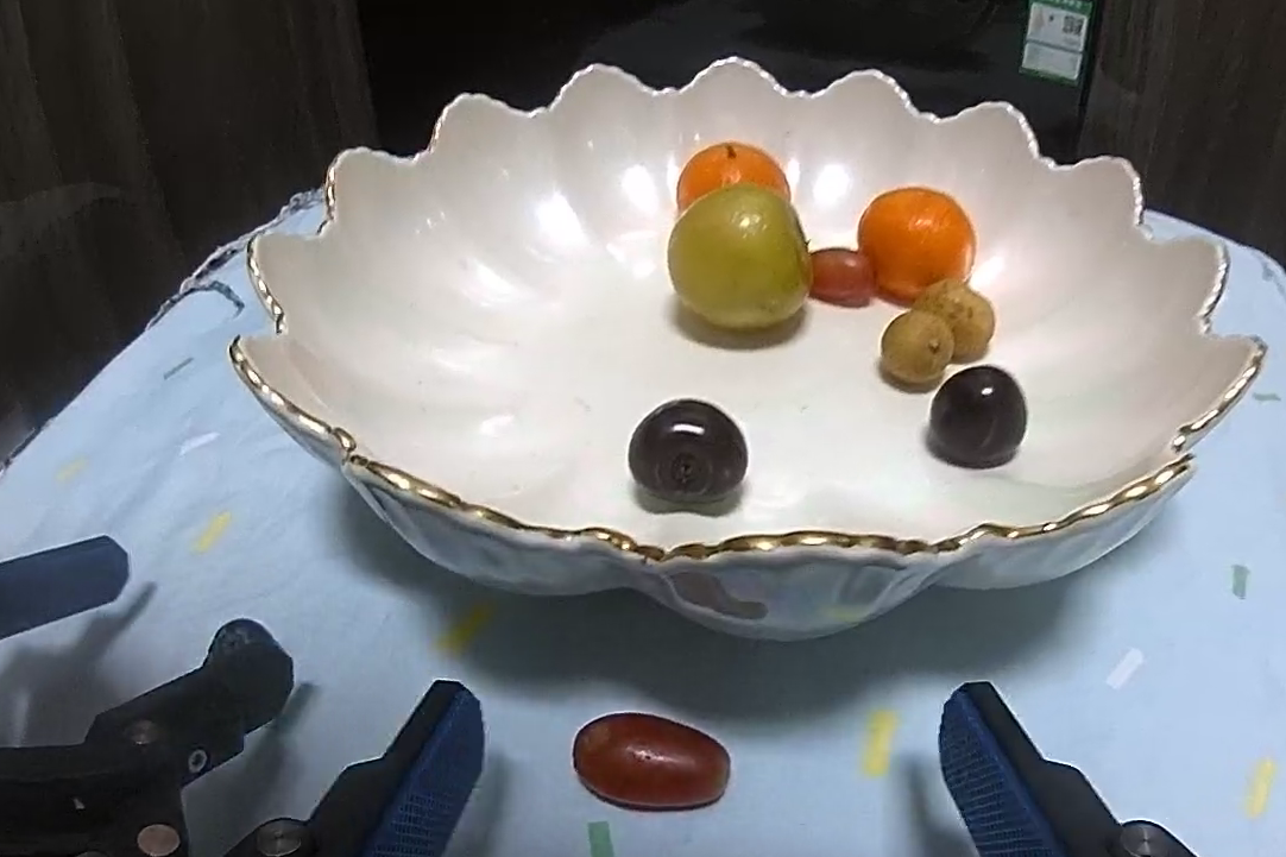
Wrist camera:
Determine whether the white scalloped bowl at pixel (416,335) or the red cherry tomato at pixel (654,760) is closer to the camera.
Pretty sure it's the red cherry tomato.

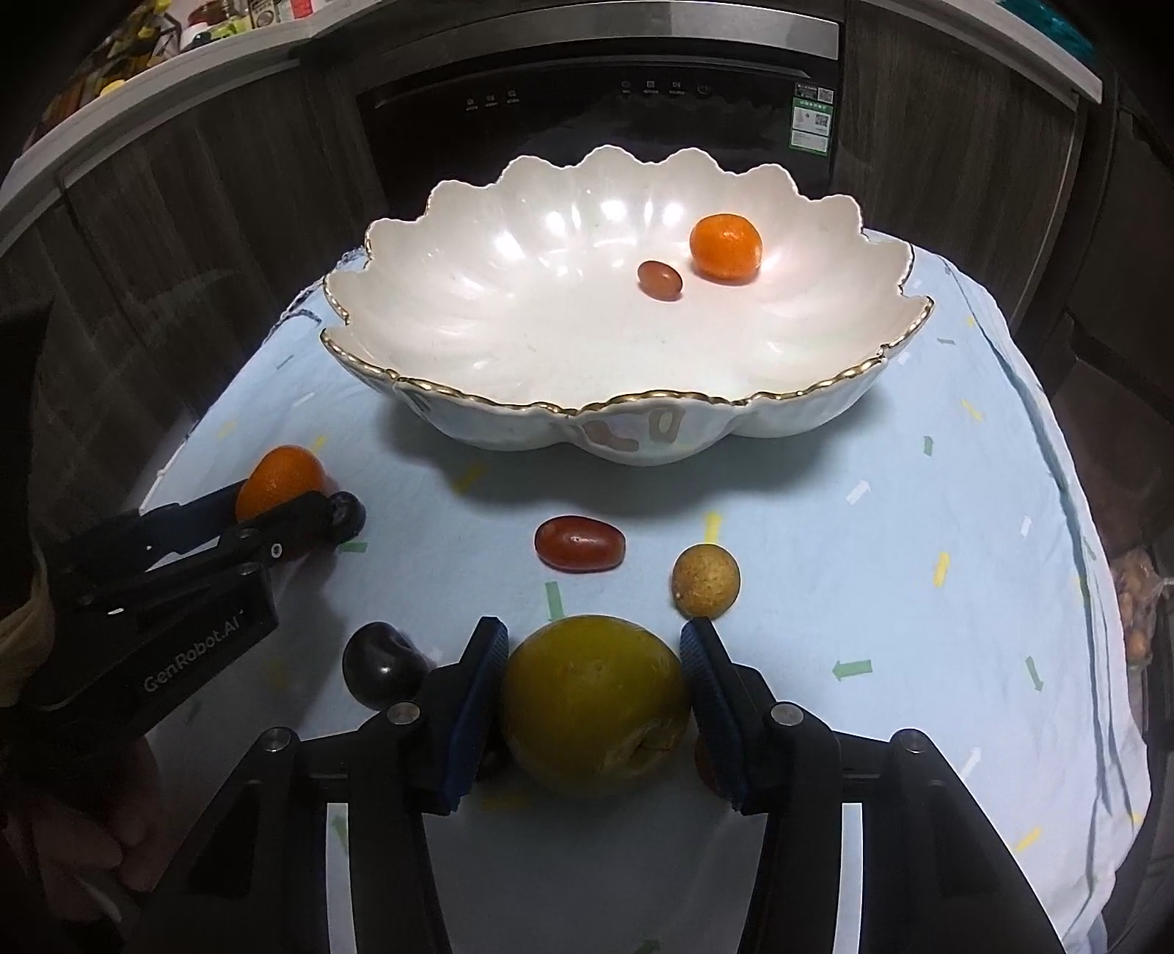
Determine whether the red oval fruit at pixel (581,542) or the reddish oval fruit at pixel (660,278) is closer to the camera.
Pretty sure it's the red oval fruit.

